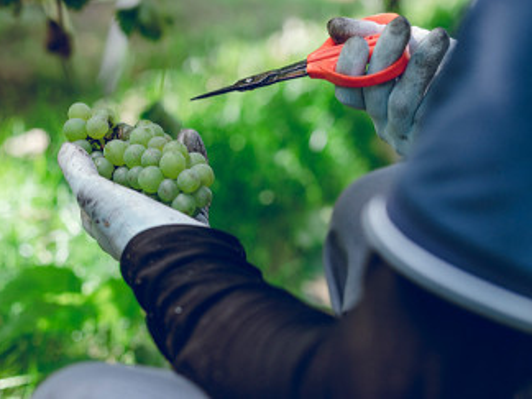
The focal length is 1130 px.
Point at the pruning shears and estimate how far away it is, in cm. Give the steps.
Location: (322, 68)
Endpoints: (192, 97), (408, 51)
Size in pixels = √((408 - 192)² + (97 - 51)²) = 221 px
Actual size ≈ 16.5 cm
Depth = focal length · actual size / size in pixels = 1130 · 16.5 / 221 = 84.4 cm
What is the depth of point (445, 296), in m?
0.60
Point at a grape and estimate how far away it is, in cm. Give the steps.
Location: (142, 158)
Endpoints: (68, 117), (212, 197)
Size in pixels = √((212 - 68)² + (197 - 117)²) = 165 px
Actual size ≈ 12.2 cm
Depth = focal length · actual size / size in pixels = 1130 · 12.2 / 165 = 83.6 cm
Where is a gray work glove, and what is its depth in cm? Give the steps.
Location: (119, 201)
Endpoints: (71, 189), (206, 217)
Size in pixels = √((206 - 71)² + (217 - 189)²) = 138 px
Actual size ≈ 9.5 cm
Depth = focal length · actual size / size in pixels = 1130 · 9.5 / 138 = 77.8 cm
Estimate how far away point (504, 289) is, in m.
0.60
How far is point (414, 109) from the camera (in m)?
0.86
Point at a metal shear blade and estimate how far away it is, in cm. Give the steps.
Location: (261, 79)
Endpoints: (191, 99), (306, 68)
Size in pixels = √((306 - 191)² + (99 - 68)²) = 119 px
Actual size ≈ 9.2 cm
Depth = focal length · actual size / size in pixels = 1130 · 9.2 / 119 = 87.4 cm
